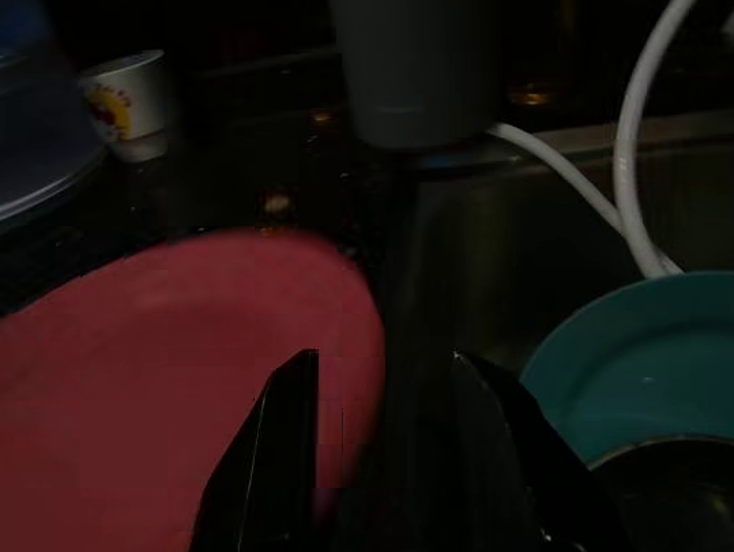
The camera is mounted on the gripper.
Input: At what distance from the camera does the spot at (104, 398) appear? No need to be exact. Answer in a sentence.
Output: The estimated depth of the spot at (104, 398) from the camera is 243 mm.
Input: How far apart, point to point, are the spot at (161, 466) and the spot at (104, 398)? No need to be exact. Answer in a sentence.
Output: A string stretched from the spot at (161, 466) to the spot at (104, 398) would measure 64 mm.
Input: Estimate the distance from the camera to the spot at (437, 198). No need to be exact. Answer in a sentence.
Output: In camera coordinates, the spot at (437, 198) has a depth of 411 mm.
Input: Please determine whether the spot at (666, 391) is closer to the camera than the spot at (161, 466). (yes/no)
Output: No
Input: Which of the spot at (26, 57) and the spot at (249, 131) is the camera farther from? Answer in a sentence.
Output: Given the spot at (26, 57) and the spot at (249, 131), the farther one from the lens is the spot at (249, 131).
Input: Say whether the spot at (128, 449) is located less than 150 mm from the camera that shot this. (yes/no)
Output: No
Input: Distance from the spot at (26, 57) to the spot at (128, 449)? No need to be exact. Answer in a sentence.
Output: In the real scene, the spot at (128, 449) and the spot at (26, 57) are separated by 377 mm, point to point.
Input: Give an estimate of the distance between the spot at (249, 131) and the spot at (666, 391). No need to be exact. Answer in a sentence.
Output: From the spot at (249, 131) to the spot at (666, 391) it is 416 mm.
